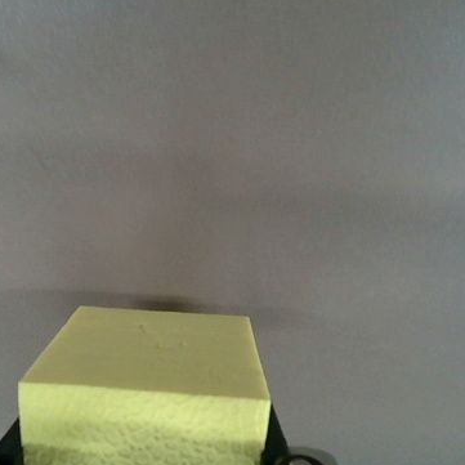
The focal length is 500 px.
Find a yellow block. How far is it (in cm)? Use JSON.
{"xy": [144, 403], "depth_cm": 11.7}
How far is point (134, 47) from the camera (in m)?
0.176
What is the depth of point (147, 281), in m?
0.201
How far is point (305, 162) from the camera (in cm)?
18.8
